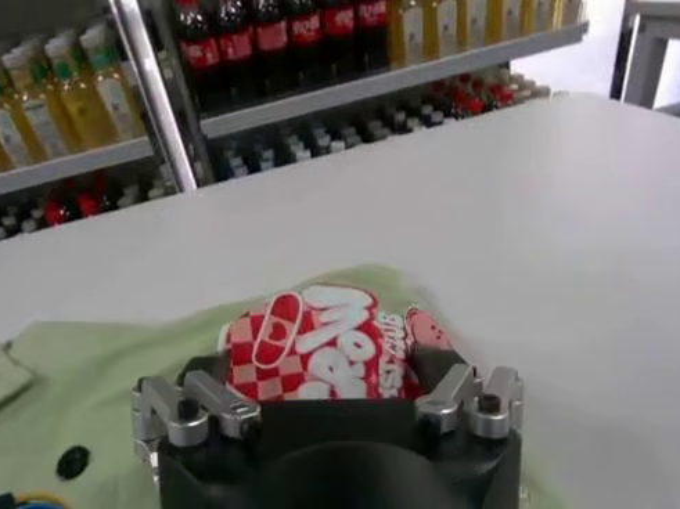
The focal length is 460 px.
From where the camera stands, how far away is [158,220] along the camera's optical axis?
41.1cm

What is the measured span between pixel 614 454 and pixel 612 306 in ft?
0.298

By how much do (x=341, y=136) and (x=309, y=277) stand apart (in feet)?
2.938

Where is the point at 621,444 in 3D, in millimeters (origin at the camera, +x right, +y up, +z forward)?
(113, -77, 190)

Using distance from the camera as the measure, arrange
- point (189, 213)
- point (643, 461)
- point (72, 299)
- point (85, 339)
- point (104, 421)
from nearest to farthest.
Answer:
1. point (643, 461)
2. point (104, 421)
3. point (85, 339)
4. point (72, 299)
5. point (189, 213)

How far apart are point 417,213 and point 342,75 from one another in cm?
72.2

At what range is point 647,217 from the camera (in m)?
0.314

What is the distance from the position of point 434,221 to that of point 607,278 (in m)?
0.118

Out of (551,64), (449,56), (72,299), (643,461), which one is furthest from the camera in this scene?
(551,64)

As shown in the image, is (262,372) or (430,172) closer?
(262,372)

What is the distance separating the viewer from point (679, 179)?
0.347 m

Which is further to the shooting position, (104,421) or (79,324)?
(79,324)

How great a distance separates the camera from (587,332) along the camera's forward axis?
240mm

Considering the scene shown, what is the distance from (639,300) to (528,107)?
316 mm

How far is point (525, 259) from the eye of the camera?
0.296 meters

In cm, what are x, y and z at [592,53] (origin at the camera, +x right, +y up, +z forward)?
(88.6, 71.1, 167.4)

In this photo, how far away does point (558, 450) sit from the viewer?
7.52 inches

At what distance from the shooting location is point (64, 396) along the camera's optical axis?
0.224 m

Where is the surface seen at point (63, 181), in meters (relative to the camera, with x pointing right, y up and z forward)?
(-0.665, 0.174, 1.058)

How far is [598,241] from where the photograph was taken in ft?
0.984

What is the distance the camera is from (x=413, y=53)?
3.269 feet

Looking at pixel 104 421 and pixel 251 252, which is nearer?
pixel 104 421

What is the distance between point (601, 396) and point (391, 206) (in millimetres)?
206
